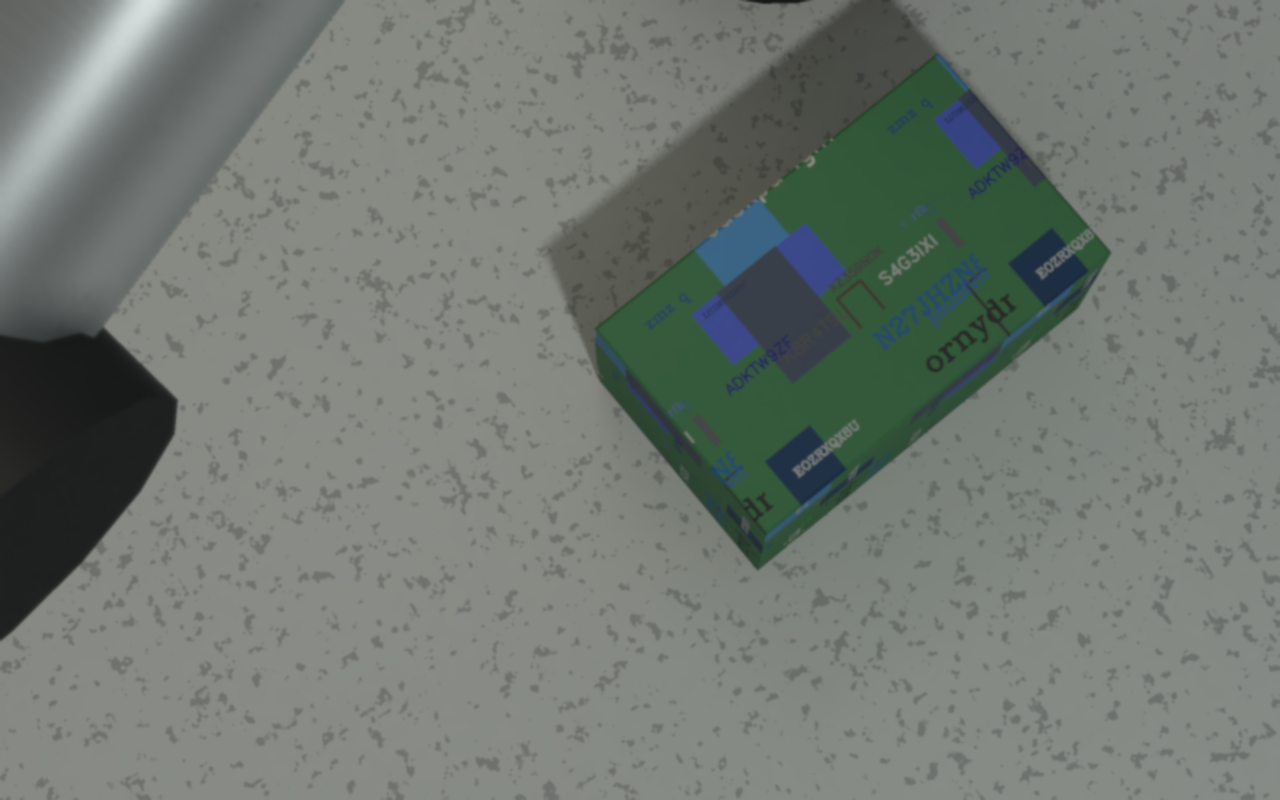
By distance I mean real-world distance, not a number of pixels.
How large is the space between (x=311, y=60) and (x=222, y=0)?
405 mm

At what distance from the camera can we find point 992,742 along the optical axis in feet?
3.066

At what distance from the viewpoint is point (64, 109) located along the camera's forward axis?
569 mm

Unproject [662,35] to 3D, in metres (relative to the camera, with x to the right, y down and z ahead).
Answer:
(0.006, -0.105, 0.971)

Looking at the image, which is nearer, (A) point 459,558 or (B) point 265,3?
(B) point 265,3

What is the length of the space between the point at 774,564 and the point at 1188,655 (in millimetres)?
117

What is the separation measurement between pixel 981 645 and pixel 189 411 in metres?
0.231

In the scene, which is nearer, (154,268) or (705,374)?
(705,374)

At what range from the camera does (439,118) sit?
3.172 feet

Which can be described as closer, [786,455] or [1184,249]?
[786,455]

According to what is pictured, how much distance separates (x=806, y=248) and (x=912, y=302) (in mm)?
31

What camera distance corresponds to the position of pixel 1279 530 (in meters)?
0.945

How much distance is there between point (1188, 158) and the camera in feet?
3.162

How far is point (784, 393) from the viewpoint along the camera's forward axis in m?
0.878

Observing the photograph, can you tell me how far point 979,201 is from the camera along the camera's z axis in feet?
2.910

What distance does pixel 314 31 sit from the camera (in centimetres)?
58.7

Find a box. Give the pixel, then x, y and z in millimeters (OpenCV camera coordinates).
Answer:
(847,310), at (54, -23, 882)

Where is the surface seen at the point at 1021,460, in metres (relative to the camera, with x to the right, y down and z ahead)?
(0.107, 0.017, 0.948)
